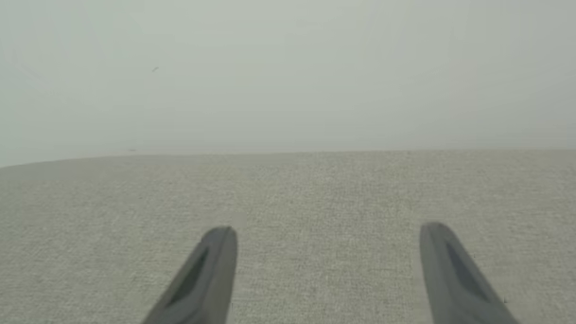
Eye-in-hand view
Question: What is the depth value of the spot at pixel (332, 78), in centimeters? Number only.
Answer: 58.7

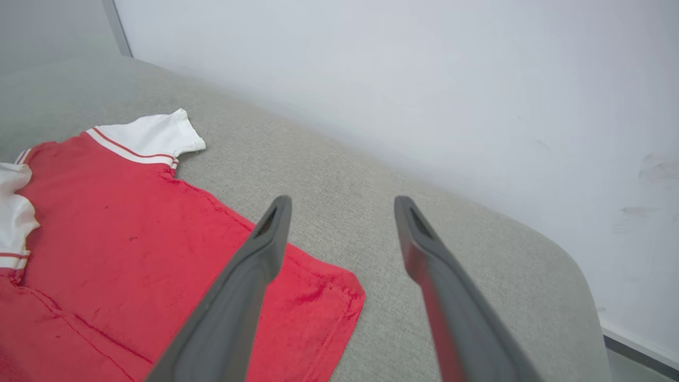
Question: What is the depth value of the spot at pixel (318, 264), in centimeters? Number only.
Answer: 26.6

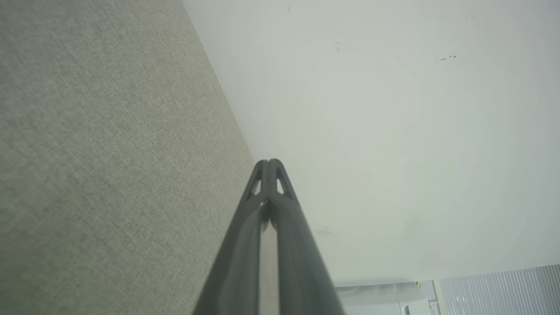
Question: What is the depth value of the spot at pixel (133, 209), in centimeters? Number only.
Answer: 15.6

